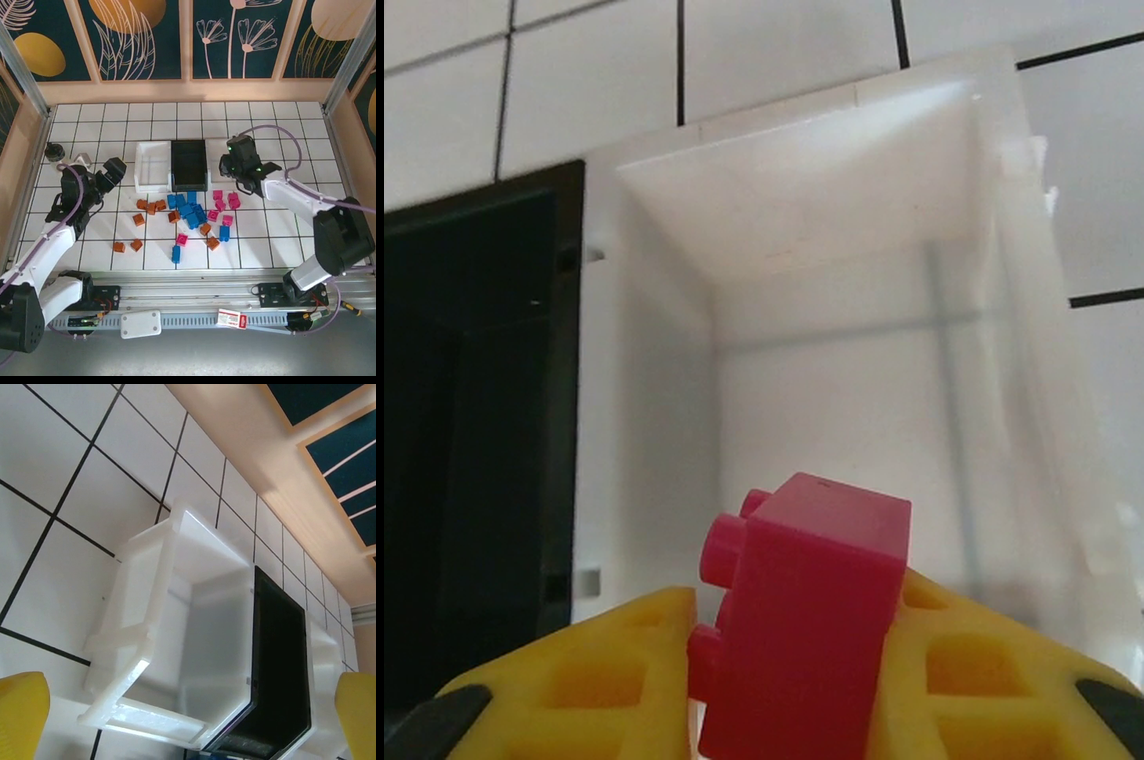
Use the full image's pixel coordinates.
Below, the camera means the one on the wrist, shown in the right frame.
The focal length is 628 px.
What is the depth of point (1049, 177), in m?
0.224
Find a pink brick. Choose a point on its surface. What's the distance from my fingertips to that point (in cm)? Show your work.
Where the fingertips would meet: at (774, 617), depth ≈ 9.3 cm
Pink brick: at (808, 618), depth ≈ 7.1 cm
Forward = object depth - fingertip depth = 7.1 - 9.3 = -2.2 cm
Right of the fingertips ≈ 0.4 cm
Down from the fingertips ≈ -0.8 cm
Total distance = sqrt(forward^2 + right^2 + down^2) = sqrt((-2.2)^2 + 0.4^2 + (-0.8)^2) = 2.4 cm
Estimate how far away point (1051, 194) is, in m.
0.222
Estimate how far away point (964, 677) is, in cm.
7.1
